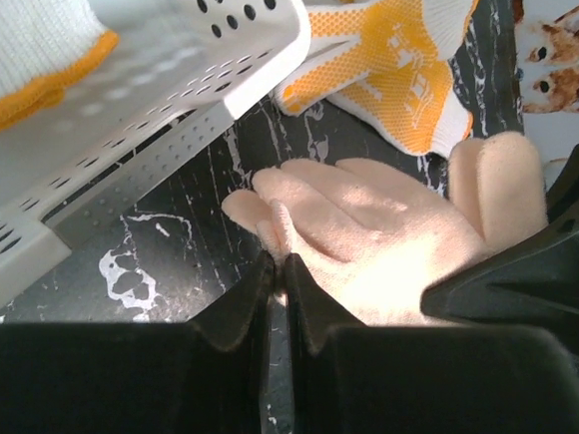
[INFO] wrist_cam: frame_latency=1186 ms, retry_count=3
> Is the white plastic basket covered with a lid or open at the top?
Open at the top
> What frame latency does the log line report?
The log line reports a frame latency of 1186 ms.
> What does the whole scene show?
Black gripper fingers are pinching a pale beige glove above a dark surface with white, marble-like markings. A white plastic basket with a white and orange item inside is on the left, and white work gloves with yellow dots lie near the top. Another black tool part reaches in from the right.
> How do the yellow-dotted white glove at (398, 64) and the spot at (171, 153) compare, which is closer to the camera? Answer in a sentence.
The spot at (171, 153) is nearer the lens.
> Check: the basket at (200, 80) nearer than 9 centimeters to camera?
Nope.
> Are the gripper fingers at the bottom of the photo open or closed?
Closed, pinching something
